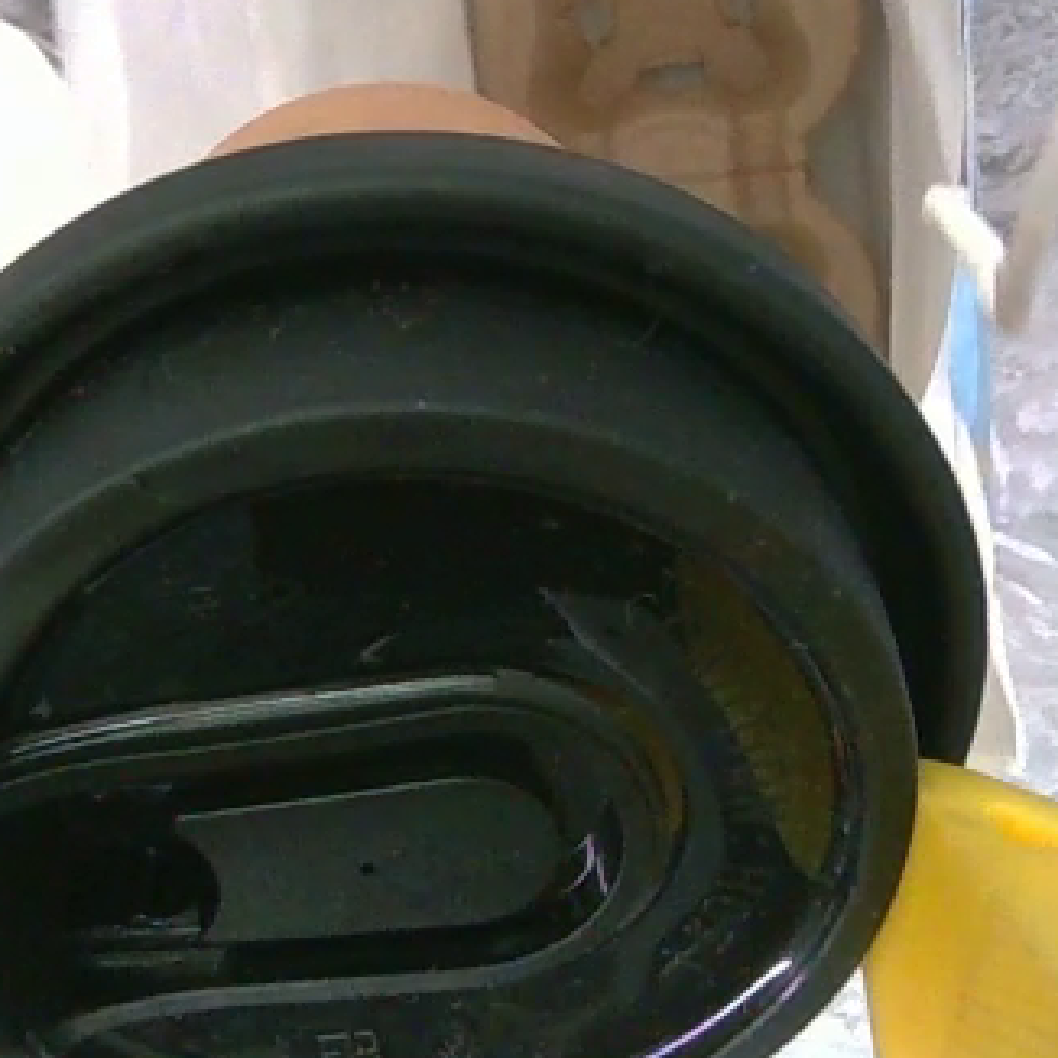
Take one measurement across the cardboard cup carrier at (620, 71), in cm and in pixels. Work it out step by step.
True span ≈ 10.6 cm
Edge pixels: (480, 77), (859, 62)
Span in pixels = √((859 − 480)² + (77 − 62)²) = 379 px
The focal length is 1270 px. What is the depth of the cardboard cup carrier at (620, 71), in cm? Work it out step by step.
Distance = focal length × true span ÷ span in pixels = 1270 × 10.6 ÷ 379 = 35.5 cm
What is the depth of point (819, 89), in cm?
34.9
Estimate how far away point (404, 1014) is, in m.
0.089
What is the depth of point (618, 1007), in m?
0.091
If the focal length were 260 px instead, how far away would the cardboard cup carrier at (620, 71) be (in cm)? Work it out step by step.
Distance = focal length × true span ÷ span in pixels = 260 × 10.6 ÷ 379 = 7.3 cm
